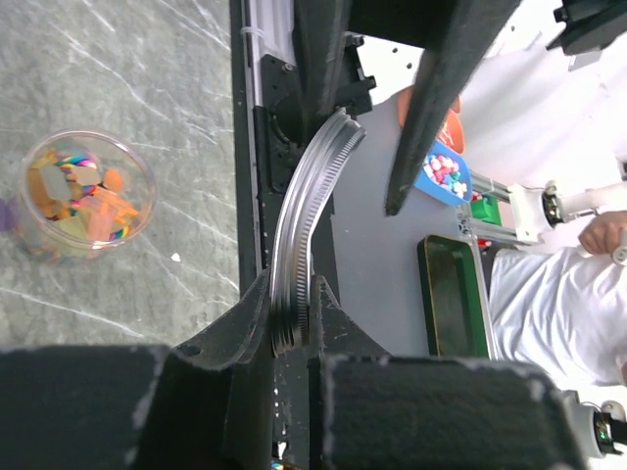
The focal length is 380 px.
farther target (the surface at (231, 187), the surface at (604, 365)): the surface at (604, 365)
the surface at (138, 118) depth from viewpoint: 39.1 cm
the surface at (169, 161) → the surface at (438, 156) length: 53.8 cm
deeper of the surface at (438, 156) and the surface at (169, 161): the surface at (438, 156)
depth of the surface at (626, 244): 83.4 cm
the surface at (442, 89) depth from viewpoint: 11.6 cm
